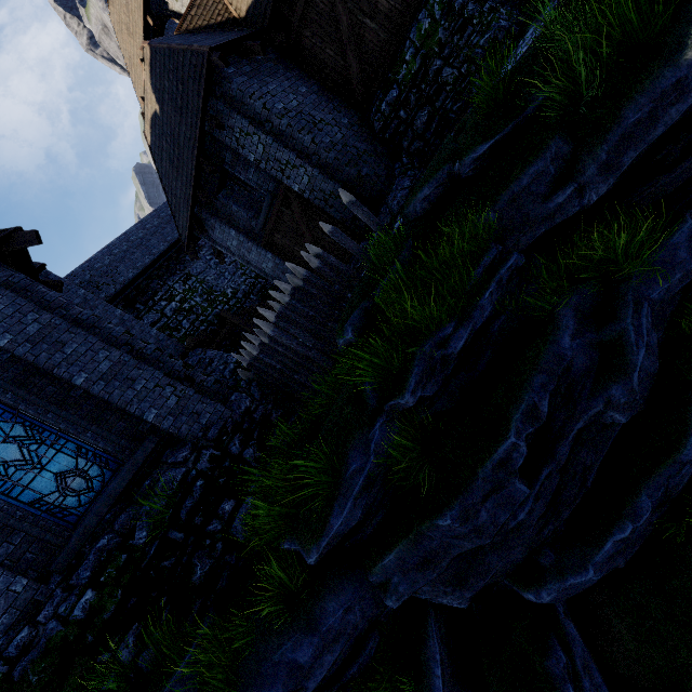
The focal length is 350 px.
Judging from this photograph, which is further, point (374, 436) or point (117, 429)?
point (117, 429)

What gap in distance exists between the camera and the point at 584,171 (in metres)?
4.68

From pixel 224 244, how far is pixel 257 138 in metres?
4.51

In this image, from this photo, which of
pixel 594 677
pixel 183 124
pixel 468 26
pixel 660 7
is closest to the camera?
pixel 660 7

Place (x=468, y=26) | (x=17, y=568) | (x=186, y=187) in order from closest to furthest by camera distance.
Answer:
(x=17, y=568)
(x=468, y=26)
(x=186, y=187)

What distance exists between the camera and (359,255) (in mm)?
8250

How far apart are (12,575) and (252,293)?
21.1m

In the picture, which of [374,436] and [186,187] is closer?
[374,436]

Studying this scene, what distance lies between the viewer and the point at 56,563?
5.55 m

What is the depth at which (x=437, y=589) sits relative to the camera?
15.8ft

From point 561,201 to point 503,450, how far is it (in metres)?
3.64

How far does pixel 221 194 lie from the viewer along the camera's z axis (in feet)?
38.5

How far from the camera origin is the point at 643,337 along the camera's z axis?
4.17 metres

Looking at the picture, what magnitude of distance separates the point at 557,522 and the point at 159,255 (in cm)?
2474

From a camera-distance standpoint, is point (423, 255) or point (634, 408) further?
point (423, 255)

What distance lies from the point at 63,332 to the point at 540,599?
31.3 ft

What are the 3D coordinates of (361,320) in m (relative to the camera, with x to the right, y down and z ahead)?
(0.29, -0.47, 6.34)

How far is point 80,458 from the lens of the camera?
6703 millimetres

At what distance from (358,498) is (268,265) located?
10.4m

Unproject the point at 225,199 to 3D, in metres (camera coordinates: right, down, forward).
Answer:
(-4.10, -4.99, 11.77)

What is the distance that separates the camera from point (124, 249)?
21703mm

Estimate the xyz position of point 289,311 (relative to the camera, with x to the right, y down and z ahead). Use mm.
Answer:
(-1261, -757, 7688)

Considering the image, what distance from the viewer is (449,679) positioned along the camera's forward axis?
16.4 feet
